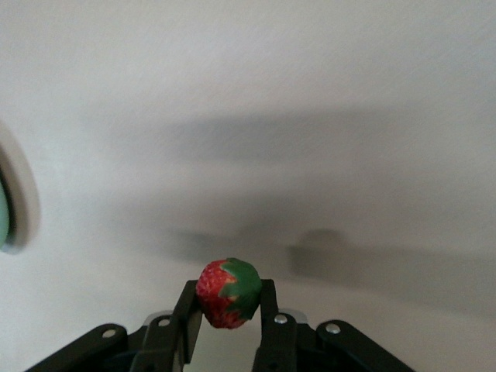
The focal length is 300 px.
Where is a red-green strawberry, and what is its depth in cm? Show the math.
Position in the image: (229, 283)
Edges: (229, 258), (229, 328)
Size in the image = 328 − 258 = 70 px
Actual size ≈ 3.2 cm
Depth = focal length × actual size ÷ size in the image = 300 × 3.2 ÷ 70 = 13.7 cm
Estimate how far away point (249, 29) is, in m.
0.17
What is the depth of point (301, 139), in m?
0.18
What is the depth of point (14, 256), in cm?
40.5
